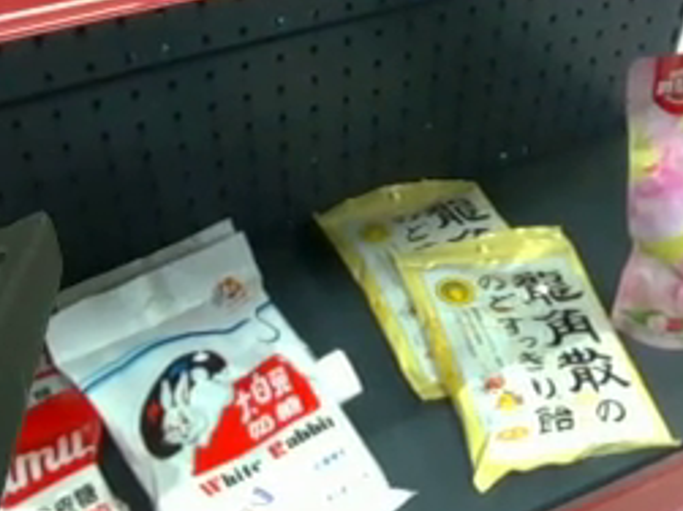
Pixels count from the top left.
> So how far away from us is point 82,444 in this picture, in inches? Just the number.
19.3
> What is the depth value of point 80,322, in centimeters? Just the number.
54.5
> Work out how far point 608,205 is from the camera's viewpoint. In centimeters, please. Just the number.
71.3
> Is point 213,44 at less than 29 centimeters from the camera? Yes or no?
no
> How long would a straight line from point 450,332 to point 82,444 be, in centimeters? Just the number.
23.8
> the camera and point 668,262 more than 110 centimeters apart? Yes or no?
no
